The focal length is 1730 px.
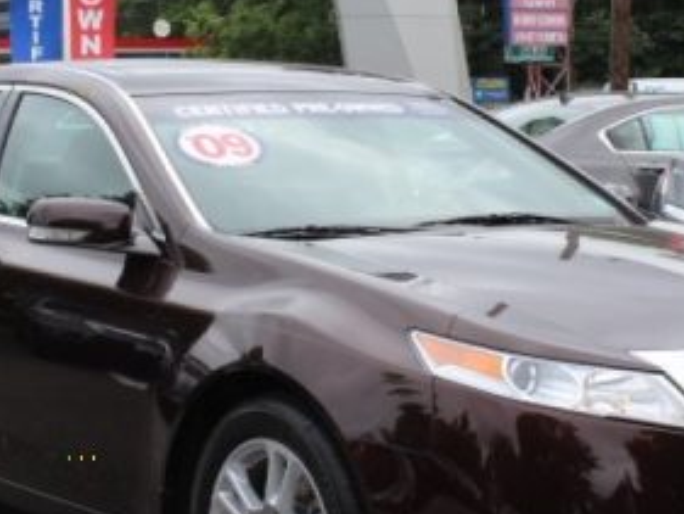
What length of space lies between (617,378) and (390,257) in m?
0.86

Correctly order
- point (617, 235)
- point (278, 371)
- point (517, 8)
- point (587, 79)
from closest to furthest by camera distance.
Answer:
point (278, 371) < point (617, 235) < point (517, 8) < point (587, 79)

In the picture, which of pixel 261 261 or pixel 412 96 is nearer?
pixel 261 261

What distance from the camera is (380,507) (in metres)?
3.95

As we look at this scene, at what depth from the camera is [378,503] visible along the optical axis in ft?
13.0

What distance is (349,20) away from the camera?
1718cm

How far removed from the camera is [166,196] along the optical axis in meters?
4.86

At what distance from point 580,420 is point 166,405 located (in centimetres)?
124

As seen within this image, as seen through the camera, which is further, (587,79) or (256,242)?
(587,79)

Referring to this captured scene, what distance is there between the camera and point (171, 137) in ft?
16.7

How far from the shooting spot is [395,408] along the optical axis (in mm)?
3940

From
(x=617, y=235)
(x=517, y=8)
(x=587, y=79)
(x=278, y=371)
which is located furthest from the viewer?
(x=587, y=79)

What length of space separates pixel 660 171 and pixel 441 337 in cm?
929

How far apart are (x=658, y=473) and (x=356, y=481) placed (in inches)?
27.7

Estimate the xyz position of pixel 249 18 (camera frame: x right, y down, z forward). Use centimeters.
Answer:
(-300, -774, 5589)

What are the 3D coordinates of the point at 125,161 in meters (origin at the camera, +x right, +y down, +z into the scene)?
(-0.63, -0.28, 5.07)

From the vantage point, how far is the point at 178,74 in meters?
5.57

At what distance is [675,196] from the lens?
11385 mm

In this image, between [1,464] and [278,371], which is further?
[1,464]

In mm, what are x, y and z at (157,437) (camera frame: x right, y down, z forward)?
(-486, 473, 4575)

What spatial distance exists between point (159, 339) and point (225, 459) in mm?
405

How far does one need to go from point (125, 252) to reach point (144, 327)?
26 cm

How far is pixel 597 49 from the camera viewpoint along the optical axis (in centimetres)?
5277
